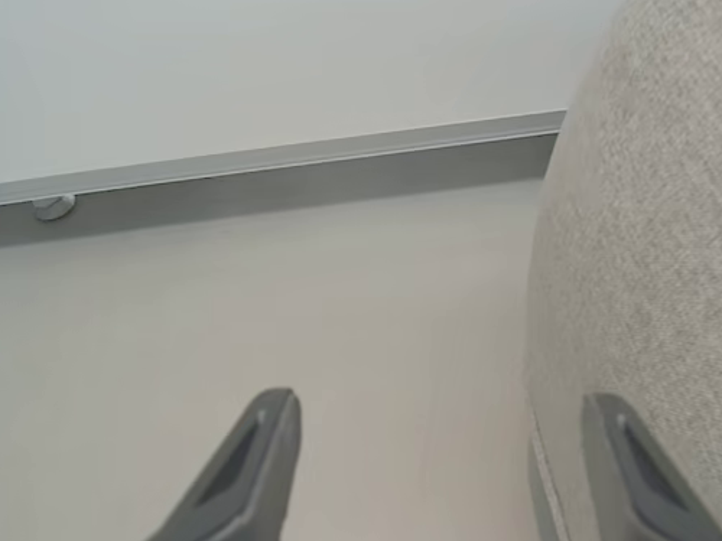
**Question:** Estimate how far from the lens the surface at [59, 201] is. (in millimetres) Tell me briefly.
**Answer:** Along the camera's viewing axis, the surface at [59, 201] is 681 millimetres out.

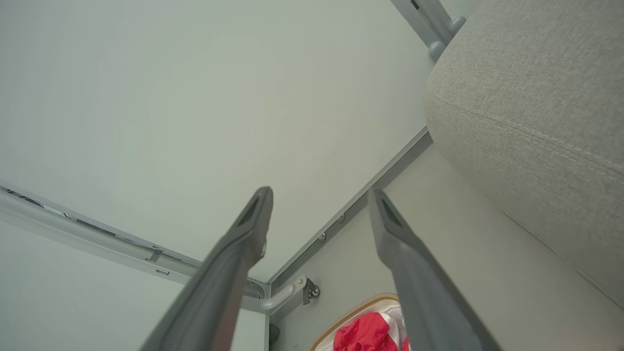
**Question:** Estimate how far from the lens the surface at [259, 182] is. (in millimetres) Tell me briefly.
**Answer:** Along the camera's viewing axis, the surface at [259, 182] is 719 millimetres out.

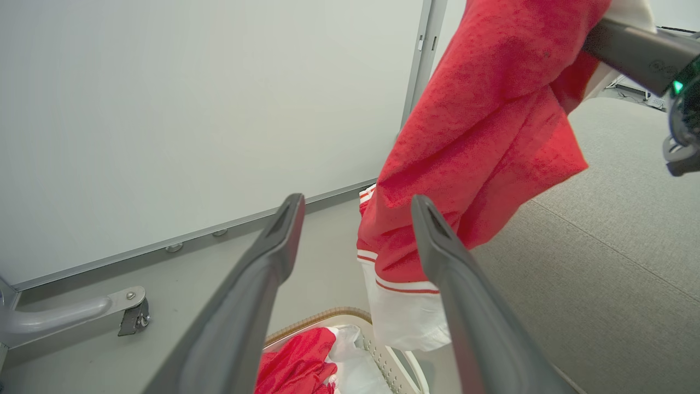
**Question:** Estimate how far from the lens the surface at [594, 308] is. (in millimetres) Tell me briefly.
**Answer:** Along the camera's viewing axis, the surface at [594, 308] is 347 millimetres out.

